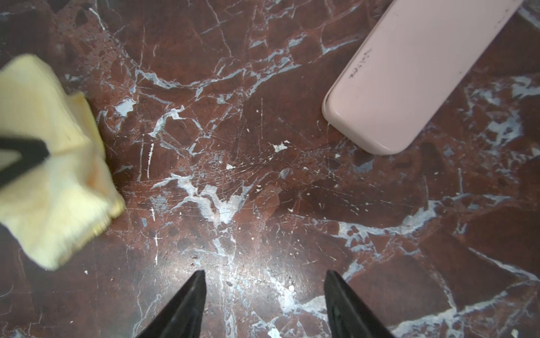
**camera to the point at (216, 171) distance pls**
about 18.0 cm

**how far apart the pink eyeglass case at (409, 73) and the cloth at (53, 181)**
about 28.1 cm

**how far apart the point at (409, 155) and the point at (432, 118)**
about 3.6 cm

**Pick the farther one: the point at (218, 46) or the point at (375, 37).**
the point at (218, 46)

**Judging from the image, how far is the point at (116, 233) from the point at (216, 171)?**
about 11.6 cm

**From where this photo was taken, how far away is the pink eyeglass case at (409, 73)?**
about 13.6 cm

